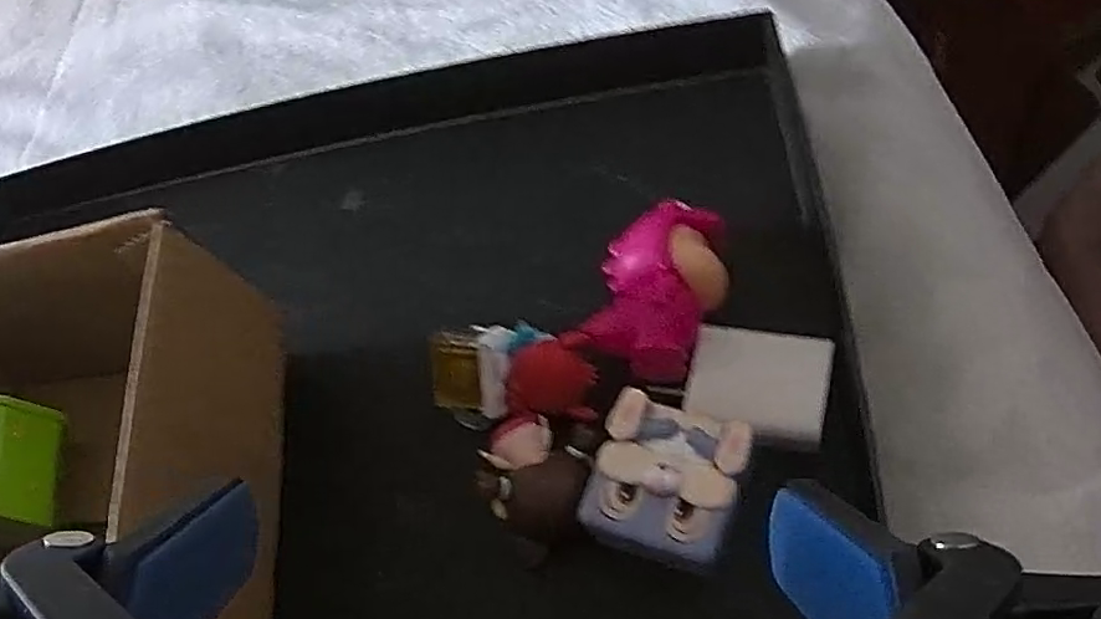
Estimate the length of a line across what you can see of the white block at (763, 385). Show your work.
Real size: about 4.4 cm
Edges: (691, 372), (828, 397)
Apparent size = sqrt((828 - 691)^2 + (397 - 372)^2) = 139 px
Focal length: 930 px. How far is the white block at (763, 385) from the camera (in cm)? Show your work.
Distance = focal length * real size / apparent size = 930 * 4.4 / 139 = 29.4 cm
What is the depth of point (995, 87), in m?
0.619
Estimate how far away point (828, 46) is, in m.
0.352
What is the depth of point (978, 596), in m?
0.075
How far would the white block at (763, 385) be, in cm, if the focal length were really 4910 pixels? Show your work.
Distance = focal length * real size / apparent size = 4910 * 4.4 / 139 = 155.4 cm
